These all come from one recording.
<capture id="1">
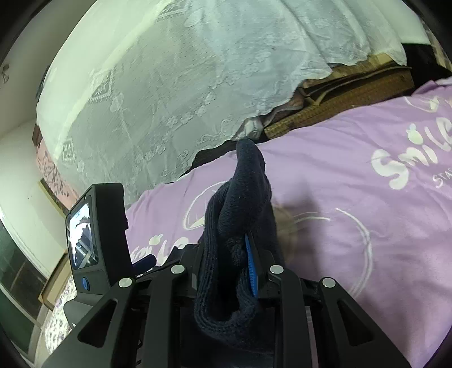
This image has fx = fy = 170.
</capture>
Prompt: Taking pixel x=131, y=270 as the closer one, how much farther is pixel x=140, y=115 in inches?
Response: 18.6

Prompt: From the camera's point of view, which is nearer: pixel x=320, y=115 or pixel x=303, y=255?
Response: pixel x=303, y=255

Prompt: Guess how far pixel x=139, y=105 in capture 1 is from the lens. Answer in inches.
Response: 21.2

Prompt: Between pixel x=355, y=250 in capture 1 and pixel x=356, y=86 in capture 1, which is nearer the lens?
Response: pixel x=355, y=250 in capture 1

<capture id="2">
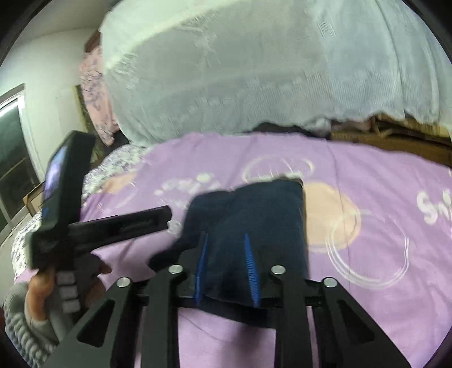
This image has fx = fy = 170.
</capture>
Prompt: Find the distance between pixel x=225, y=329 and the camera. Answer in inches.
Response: 5.2

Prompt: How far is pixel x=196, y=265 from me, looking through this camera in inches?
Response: 3.3

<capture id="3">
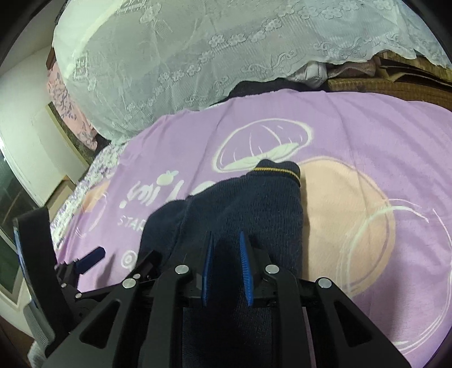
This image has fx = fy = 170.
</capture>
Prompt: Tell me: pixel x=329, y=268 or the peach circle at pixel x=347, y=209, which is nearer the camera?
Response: pixel x=329, y=268

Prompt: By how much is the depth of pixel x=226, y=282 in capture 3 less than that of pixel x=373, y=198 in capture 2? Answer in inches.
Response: 4.7

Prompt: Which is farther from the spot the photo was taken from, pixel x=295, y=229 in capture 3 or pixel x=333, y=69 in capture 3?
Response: pixel x=333, y=69 in capture 3

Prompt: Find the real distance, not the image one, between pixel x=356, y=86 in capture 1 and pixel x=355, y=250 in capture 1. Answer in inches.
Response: 21.3

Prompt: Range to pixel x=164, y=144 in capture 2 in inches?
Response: 28.1

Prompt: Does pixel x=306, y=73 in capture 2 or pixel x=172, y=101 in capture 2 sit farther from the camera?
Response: pixel x=172, y=101 in capture 2

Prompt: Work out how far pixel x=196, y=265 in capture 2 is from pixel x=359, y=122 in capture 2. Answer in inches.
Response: 25.3

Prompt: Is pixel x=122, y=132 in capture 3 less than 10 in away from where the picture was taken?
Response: No

